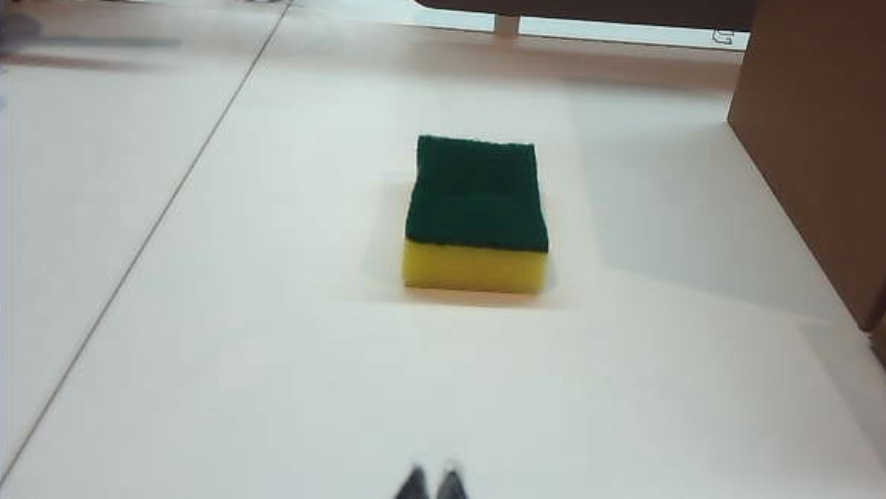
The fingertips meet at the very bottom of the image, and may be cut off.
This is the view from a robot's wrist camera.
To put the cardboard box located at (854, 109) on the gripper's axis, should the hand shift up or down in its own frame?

down

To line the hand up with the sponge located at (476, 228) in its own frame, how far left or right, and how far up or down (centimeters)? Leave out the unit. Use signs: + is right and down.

[-0.5, +8.9]

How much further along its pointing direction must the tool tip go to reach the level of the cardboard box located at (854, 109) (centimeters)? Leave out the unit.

28.0

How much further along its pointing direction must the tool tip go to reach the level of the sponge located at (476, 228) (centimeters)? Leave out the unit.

22.9

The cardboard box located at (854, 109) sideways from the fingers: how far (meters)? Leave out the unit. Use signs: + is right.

+0.188

